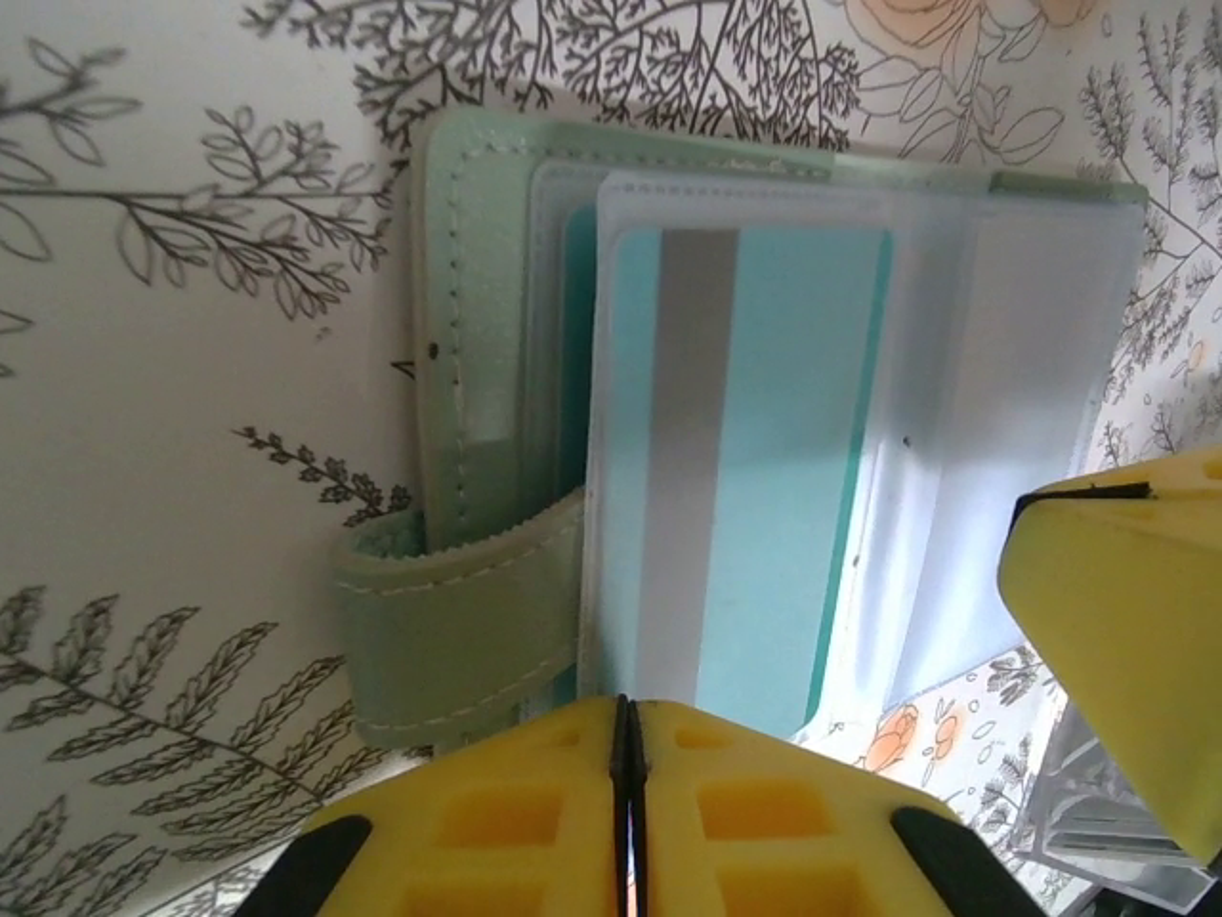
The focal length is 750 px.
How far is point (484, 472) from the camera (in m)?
0.085
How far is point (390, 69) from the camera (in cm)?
7.0
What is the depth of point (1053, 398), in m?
0.156
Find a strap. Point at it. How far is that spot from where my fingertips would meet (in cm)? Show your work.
Where the fingertips would meet: pixel (631, 732), depth ≈ 9.4 cm
Strap: pixel (459, 640), depth ≈ 7.9 cm
Forward = object depth − fingertip depth = 7.9 − 9.4 = -1.5 cm
Right of the fingertips ≈ -1.9 cm
Down from the fingertips ≈ -1.5 cm
Straight-line distance = √(forward² + right² + down²) = √((-1.5)² + (-1.9)² + (-1.5)²) = 2.8 cm
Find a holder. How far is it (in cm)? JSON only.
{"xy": [478, 381], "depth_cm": 8.1}
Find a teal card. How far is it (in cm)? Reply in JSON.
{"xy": [762, 459], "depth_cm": 10.1}
